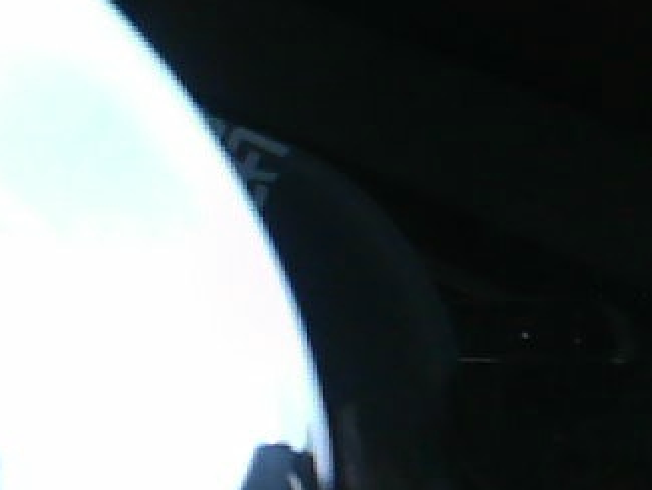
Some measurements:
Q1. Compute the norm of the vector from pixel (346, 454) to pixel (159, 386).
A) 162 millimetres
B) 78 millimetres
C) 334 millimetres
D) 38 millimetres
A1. D) 38 millimetres

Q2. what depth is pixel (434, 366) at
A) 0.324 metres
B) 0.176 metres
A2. B) 0.176 metres

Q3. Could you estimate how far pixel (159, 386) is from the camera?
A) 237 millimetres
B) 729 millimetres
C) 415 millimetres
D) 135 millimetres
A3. D) 135 millimetres

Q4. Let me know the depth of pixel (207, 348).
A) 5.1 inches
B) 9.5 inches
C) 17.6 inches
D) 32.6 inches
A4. A) 5.1 inches

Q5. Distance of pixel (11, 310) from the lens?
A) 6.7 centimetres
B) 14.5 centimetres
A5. B) 14.5 centimetres

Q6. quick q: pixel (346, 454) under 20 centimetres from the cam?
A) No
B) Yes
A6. B) Yes

